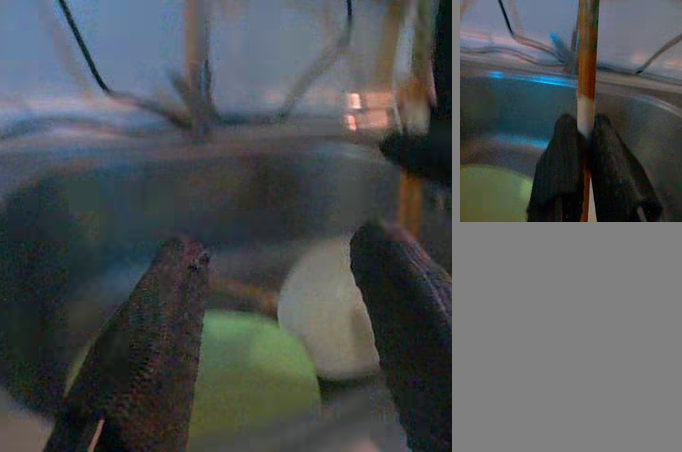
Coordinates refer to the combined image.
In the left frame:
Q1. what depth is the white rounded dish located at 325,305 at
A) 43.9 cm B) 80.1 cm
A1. A

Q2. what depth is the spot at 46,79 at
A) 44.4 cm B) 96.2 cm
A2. A

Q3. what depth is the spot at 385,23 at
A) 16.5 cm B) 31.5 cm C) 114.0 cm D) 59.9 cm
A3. D

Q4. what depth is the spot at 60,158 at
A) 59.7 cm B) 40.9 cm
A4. B

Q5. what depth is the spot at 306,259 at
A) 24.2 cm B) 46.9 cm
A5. B

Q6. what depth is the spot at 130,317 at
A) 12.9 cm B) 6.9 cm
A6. B

